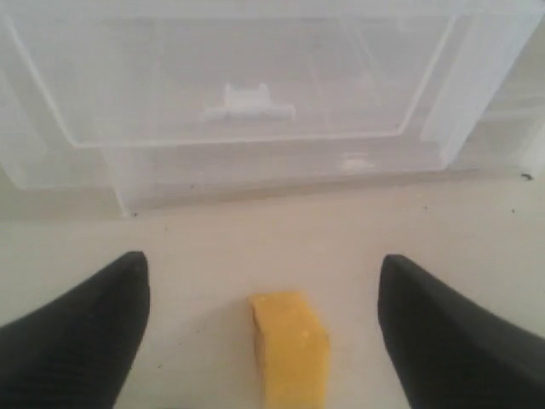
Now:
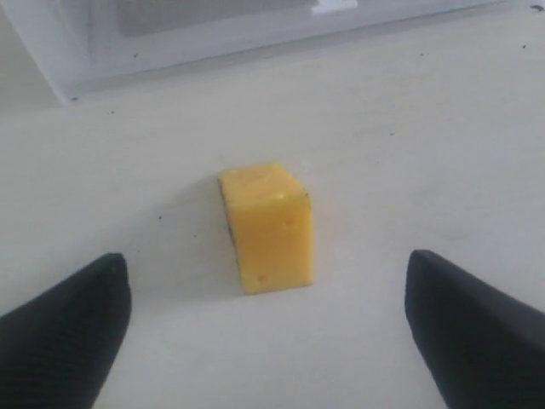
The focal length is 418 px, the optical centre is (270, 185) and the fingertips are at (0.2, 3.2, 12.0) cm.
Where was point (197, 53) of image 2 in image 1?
[239, 185]
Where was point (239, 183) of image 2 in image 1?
[269, 313]
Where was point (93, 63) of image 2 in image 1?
[155, 187]
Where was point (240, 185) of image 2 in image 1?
[270, 315]
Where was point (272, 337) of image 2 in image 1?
out of view
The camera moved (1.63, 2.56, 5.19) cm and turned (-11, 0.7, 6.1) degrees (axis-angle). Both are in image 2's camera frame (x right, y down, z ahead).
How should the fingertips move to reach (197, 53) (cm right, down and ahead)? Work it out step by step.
Same point in image 1: (239, 185)
Lens distortion: small
With the camera's turn undone = (239, 185) rotated by (11, -0.7, -6.1) degrees = (229, 108)
Disparity in y = 108 - 53 = 55 px
Pixels from centre = 108 - 185 = -77 px
Depth = (focal length × move down - pixels from centre × move ahead) / disparity = (418 × 2.56 - (-77) × 5.19) / 55 = (1070.08 - (-399.63)) / 55 = 1469.71 / 55 = 26.7 cm
Right of the camera = (x - centre x) × depth / focal length = (197 - 270) × 26.7 / 418 = -4.7 cm
Down from the camera = (y - centre y) × depth / focal length = (53 - 185) × 26.7 / 418 = -8.4 cm
Offset = (right, down, depth) - fingertips = (-4.7, -8.4, 26.7) - (0.2, 3.2, 12.0) = (-4.9, -11.6, 14.7) cm
Between the fingers? no
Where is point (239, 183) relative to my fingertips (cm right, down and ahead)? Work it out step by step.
Same point in image 1: (269, 313)
Lens distortion: small
With the camera's turn undone = (269, 313) rotated by (11, -0.7, -6.1) degrees = (273, 229)
Disparity in y = 229 - 183 = 46 px
Pixels from centre = 229 - 185 = 44 px
Depth = (focal length × move down - pixels from centre × move ahead) / disparity = (418 × 2.56 - 44 × 5.19) / 46 = (1070.08 - 228.36) / 46 = 841.72 / 46 = 18.3 cm
Right of the camera = (x - centre x) × depth / focal length = (239 - 270) × 18.3 / 418 = -1.4 cm
Down from the camera = (y - centre y) × depth / focal length = (183 - 185) × 18.3 / 418 = -0.1 cm
Offset = (right, down, depth) - fingertips = (-1.4, -0.1, 18.3) - (0.2, 3.2, 12.0) = (-1.6, -3.3, 6.3) cm
Between the fingers? no
